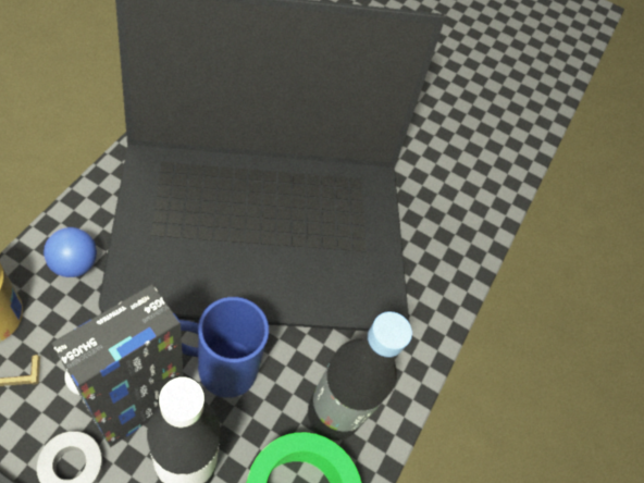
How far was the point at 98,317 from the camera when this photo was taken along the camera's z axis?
1.552ft

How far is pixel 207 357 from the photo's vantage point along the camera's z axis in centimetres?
58.4

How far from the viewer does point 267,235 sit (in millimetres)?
761

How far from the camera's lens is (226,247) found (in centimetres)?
74.4

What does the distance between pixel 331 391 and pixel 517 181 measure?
1.549 ft

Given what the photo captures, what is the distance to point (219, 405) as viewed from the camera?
0.66 meters

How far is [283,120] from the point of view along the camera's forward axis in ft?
2.56

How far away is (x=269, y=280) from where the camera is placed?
732 millimetres

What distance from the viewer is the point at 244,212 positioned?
0.77 m

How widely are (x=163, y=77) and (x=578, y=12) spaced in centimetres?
76.7

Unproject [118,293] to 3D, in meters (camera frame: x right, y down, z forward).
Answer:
(-0.231, 0.059, 0.689)

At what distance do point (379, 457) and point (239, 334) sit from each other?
195mm

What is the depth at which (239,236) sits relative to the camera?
754 millimetres

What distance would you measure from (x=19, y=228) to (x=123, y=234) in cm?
97.5

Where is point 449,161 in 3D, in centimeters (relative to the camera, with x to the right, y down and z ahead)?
(17.8, -11.2, 89.0)

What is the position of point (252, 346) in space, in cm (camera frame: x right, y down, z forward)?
(-7.5, 11.4, 67.2)

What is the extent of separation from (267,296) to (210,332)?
0.10 meters
